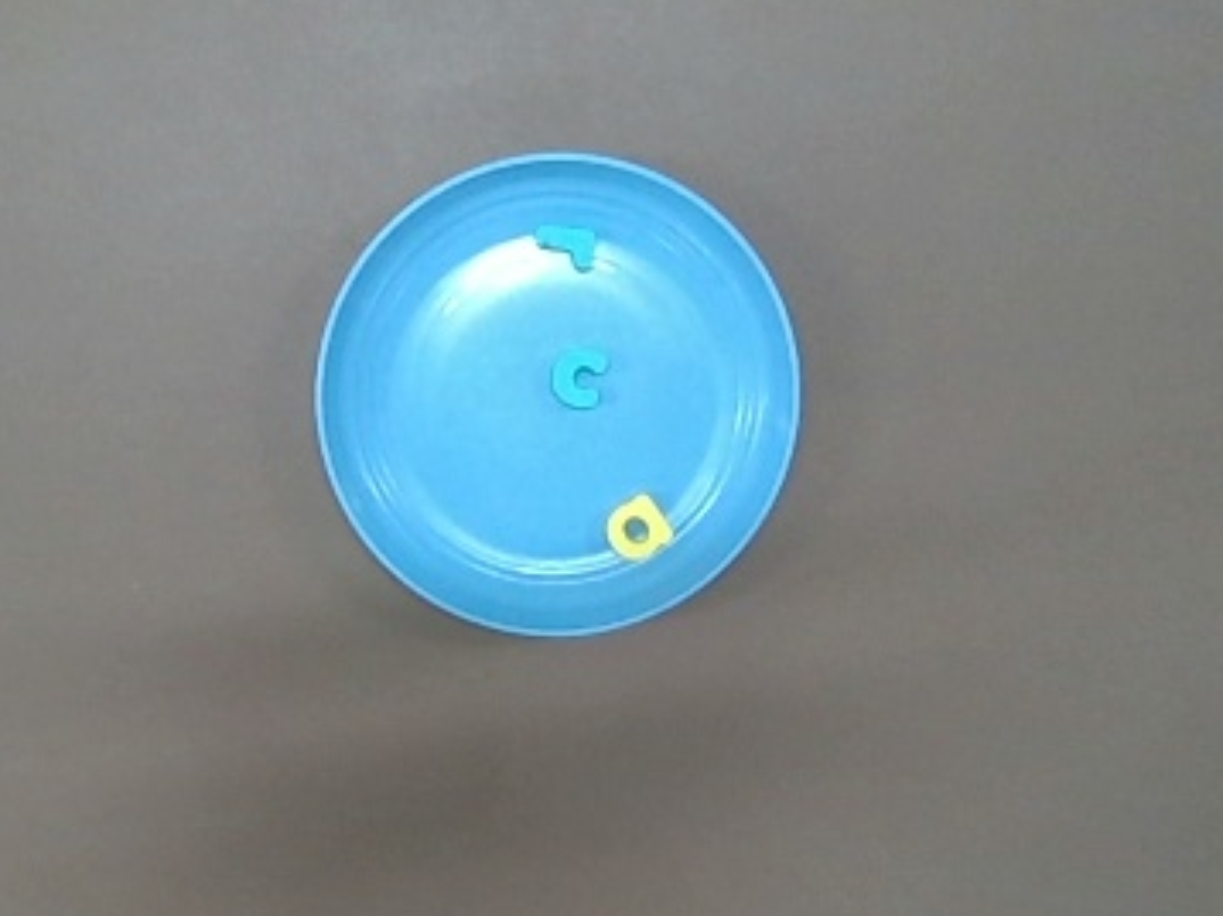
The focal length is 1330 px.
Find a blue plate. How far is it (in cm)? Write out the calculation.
Pixel: (555, 370)
Edge pixels: (558, 155), (558, 634)
Size in the image = 634 - 155 = 479 px
Actual size: about 19.7 cm
Distance = focal length * actual size / size in the image = 1330 * 19.7 / 479 = 54.7 cm
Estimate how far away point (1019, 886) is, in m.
0.601
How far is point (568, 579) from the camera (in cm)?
56.9
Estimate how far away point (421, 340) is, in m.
0.554
